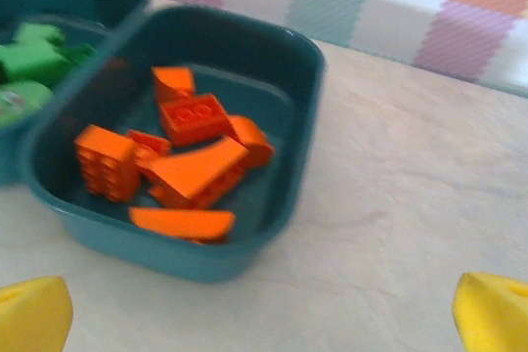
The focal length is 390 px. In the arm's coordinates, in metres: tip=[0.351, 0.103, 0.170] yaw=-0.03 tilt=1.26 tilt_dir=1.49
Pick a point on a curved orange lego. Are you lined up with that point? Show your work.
Curved orange lego: at (245, 132)
Going straight down, the gripper lands: below the picture
Gap right in the picture ~ 0.007 m
Gap up in the picture ~ 0.184 m
Picture right, in the arm's axes = (cos(yaw), sin(yaw)) = (cos(-0.03), sin(-0.03)) = (1.000, -0.030)
Picture up, in the arm's axes = (-sin(yaw), cos(yaw)) = (0.030, 1.000)
Move = gap right * picture right + gap up * picture up = 0.007 * (1.000, -0.030) + 0.184 * (0.030, 1.000) = (0.013, 0.184) m
Target = tip + move = (0.351, 0.103) + (0.013, 0.184) = (0.364, 0.287) m
Length of the move = sqrt(0.013**2 + 0.184**2) = 0.184 m
Lined up (within 0.02 m)? 0.184 >= 0.02, so no
